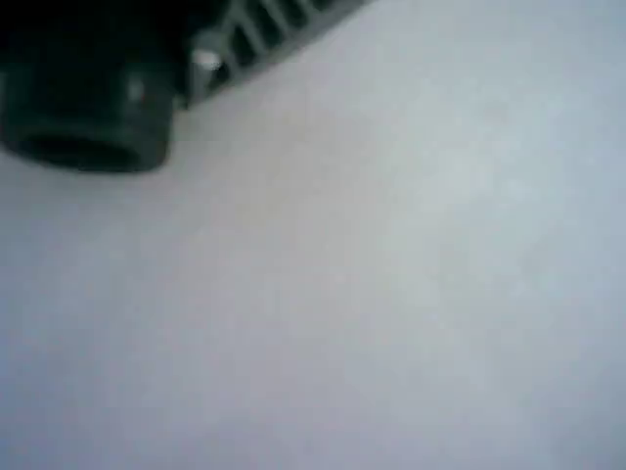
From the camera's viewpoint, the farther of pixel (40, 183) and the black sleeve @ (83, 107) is pixel (40, 183).
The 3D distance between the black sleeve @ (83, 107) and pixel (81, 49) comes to 1 cm.
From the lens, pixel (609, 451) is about 16 cm away.
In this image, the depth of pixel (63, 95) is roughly 8 cm.
